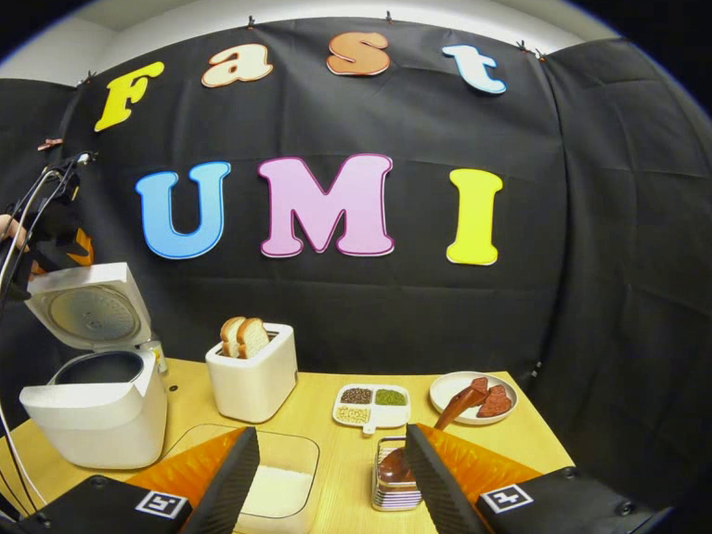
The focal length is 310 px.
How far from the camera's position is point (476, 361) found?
32.88 inches

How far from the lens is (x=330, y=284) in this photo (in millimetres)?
795

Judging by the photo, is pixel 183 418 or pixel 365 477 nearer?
pixel 365 477

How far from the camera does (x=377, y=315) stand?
0.807 meters

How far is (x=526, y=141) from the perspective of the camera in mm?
778

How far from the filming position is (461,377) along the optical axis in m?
0.636

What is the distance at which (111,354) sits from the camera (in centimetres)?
43.7

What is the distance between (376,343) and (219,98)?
0.975 m

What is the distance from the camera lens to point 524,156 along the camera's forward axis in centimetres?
78.2

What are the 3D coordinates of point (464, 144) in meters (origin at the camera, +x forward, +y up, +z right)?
(0.774, 0.417, 0.325)

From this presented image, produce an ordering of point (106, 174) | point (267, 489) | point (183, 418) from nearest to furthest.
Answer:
point (267, 489)
point (183, 418)
point (106, 174)

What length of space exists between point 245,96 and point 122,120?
1.430ft

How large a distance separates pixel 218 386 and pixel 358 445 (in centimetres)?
28.8

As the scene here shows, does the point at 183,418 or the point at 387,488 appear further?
the point at 183,418

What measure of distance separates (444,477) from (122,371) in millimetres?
639

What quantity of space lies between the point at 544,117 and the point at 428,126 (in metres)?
0.489

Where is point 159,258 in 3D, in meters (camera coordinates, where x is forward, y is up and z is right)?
(0.749, 0.045, -0.584)

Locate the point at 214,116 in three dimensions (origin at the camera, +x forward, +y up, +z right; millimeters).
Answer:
(721, 535, -406)

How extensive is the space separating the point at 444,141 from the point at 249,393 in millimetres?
867

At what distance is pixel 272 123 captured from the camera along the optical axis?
29.19 inches

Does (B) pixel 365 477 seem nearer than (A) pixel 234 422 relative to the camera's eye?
Yes

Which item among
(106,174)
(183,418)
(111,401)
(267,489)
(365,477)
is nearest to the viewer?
(111,401)

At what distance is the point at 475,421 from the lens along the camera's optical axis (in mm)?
457
